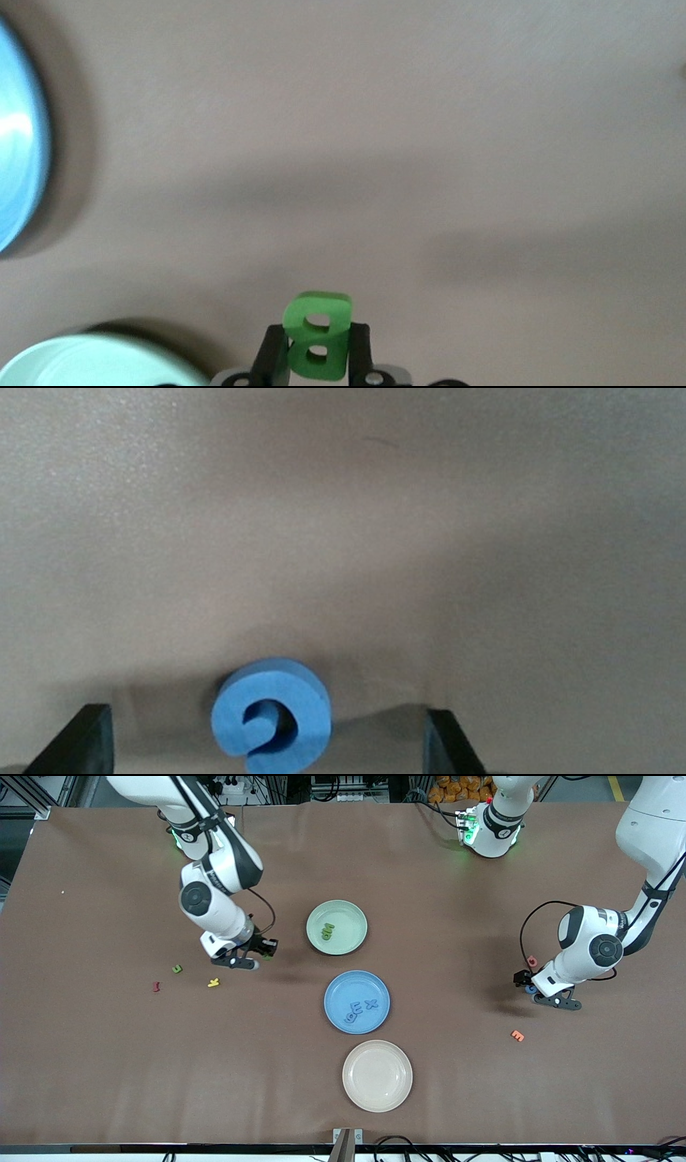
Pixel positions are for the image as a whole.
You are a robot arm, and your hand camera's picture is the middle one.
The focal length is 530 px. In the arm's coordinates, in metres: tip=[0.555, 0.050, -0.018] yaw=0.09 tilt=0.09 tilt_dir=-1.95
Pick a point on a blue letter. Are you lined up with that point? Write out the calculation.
Blue letter: pixel (267, 716)
Where the gripper would land: (269, 734)
Offset right in the image ≈ 0.002 m
Offset up in the image ≈ 0.015 m
Image right, in the arm's axes = (cos(yaw), sin(yaw)) = (cos(0.09), sin(0.09)) = (0.996, 0.090)
Image up, in the arm's axes = (-sin(yaw), cos(yaw)) = (-0.090, 0.996)
Move = offset right × image right + offset up × image up = 0.002 × (0.996, 0.090) + 0.015 × (-0.090, 0.996) = (0.001, 0.015) m
New position = tip + move = (0.555, 0.050) + (0.001, 0.015) = (0.556, 0.065) m
Length of the move = √(0.001² + 0.015²) = 0.015 m
Lined up (within 0.02 m)? 0.015 < 0.02, so yes
